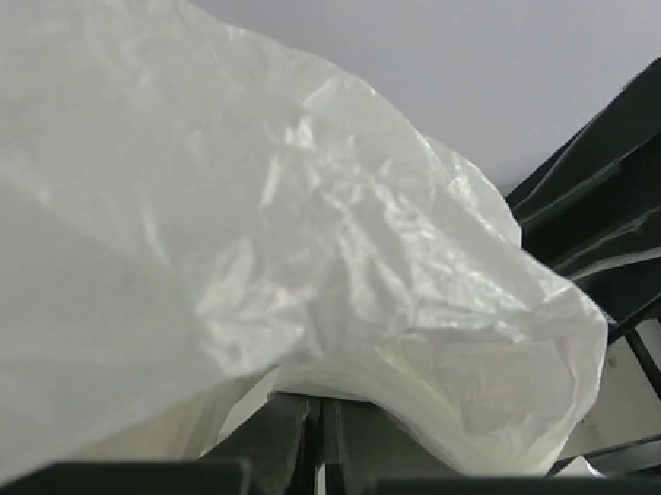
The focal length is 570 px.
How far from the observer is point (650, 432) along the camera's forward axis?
11.987 feet

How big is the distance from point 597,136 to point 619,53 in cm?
58.6

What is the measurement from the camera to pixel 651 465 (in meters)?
3.510

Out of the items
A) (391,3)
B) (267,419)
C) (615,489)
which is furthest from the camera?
(391,3)

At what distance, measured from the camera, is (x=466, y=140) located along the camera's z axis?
752 mm

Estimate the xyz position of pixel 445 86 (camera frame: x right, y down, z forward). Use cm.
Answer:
(13.5, -18.7, 68.1)

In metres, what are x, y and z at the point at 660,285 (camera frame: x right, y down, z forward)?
(0.120, 0.014, 0.207)

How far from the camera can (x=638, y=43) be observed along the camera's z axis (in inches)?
27.13

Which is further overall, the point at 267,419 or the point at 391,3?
the point at 391,3

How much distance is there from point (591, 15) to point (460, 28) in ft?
0.504

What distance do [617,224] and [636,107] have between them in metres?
0.046

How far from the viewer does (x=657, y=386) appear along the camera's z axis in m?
3.794

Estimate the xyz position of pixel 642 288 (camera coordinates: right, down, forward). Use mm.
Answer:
(115, 15, 209)

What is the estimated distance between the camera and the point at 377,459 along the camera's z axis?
0.077m

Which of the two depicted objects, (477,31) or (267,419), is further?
(477,31)

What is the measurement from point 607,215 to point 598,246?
22mm

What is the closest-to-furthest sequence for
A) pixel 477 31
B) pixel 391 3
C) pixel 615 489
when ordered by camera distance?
pixel 615 489
pixel 391 3
pixel 477 31

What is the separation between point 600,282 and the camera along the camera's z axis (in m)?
0.213

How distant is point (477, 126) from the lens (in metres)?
0.736

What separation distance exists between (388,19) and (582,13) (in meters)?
0.223

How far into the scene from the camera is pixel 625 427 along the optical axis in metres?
3.733

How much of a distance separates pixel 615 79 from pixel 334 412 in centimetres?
76.1
